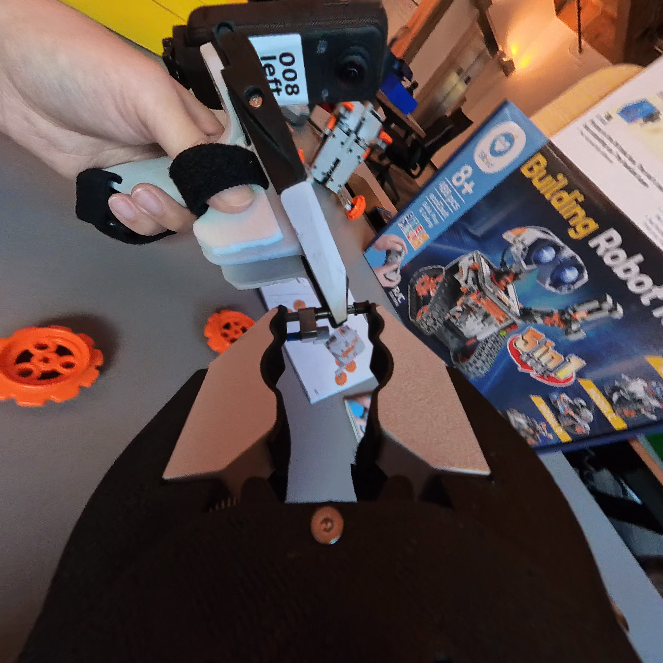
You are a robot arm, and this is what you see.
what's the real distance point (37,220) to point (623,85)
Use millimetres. ~583 millimetres
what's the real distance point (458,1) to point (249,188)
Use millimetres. ~6911 millimetres
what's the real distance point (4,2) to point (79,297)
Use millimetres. ~121 millimetres
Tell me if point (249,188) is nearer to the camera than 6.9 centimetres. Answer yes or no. no
